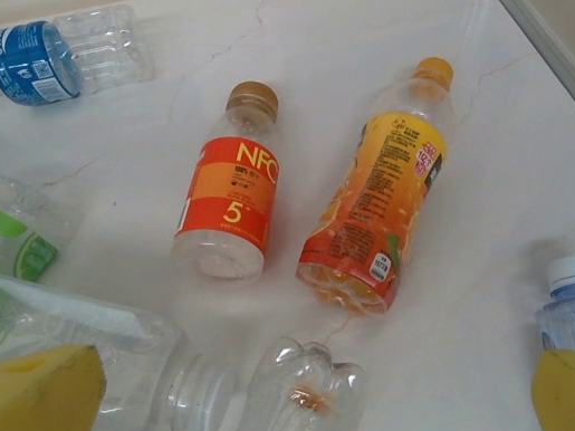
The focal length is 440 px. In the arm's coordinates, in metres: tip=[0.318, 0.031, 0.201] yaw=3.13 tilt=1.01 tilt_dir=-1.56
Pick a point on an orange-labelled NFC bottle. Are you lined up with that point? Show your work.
Orange-labelled NFC bottle: pixel (229, 197)
Going straight down, the gripper lands at: (326, 429)
Error right in the picture ≈ -0.057 m
Error up in the picture ≈ 0.127 m
Picture right, in the arm's axes = (cos(yaw), sin(yaw)) = (cos(3.13), sin(3.13)) = (-1.000, 0.012)
Picture up, in the arm's axes = (-sin(yaw), cos(yaw)) = (-0.012, -1.000)
Move = error right · picture right + error up · picture up = -0.057 · (-1.000, 0.012) + 0.127 · (-0.012, -1.000) = (0.055, -0.128) m
Target = tip + move = (0.318, 0.031) + (0.055, -0.128) = (0.373, -0.097) m
Length of the move = √(0.055² + (-0.128)²) = 0.139 m
Lined up (within 0.02 m)? 0.139 ≥ 0.02, so no
